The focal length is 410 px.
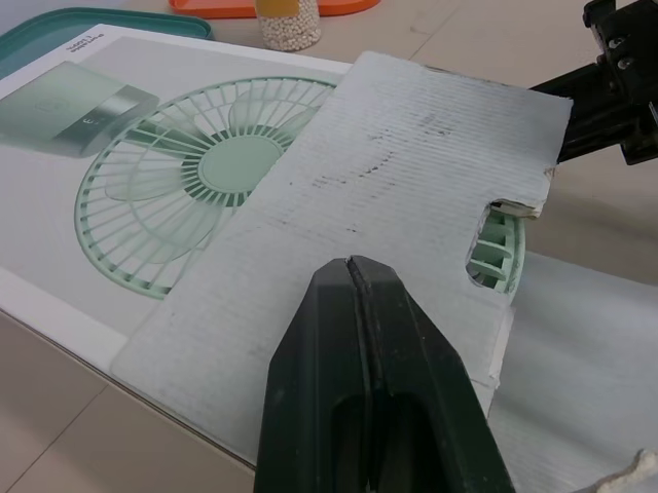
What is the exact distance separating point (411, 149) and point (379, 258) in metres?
0.045

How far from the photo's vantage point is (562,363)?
0.170m

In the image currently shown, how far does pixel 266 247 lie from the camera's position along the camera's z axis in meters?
0.112

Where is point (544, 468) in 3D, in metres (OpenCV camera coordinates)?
(0.080, 0.082, 0.146)

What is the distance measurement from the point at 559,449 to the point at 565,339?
48 millimetres

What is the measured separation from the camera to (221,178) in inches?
5.34

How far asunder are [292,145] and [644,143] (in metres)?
0.137

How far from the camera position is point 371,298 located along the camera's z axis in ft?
0.261

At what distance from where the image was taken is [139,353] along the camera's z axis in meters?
0.096

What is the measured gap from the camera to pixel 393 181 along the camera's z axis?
12.4cm

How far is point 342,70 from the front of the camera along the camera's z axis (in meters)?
0.172

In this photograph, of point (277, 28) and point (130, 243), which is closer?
point (130, 243)

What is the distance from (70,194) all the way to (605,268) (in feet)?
0.771

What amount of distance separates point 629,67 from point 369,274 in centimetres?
13.0

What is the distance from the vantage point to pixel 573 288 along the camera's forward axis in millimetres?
192

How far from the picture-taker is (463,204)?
116mm

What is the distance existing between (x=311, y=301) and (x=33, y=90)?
0.185 metres

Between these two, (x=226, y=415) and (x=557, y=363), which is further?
(x=557, y=363)

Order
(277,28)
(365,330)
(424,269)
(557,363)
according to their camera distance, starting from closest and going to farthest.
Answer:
(365,330), (424,269), (557,363), (277,28)

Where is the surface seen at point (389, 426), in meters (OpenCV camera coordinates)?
(0.009, 0.027, 0.060)

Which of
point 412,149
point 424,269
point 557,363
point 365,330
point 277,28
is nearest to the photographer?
point 365,330

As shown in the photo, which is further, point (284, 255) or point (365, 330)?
point (284, 255)

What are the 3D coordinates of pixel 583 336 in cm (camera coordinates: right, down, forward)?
(11.4, 4.0, 17.7)
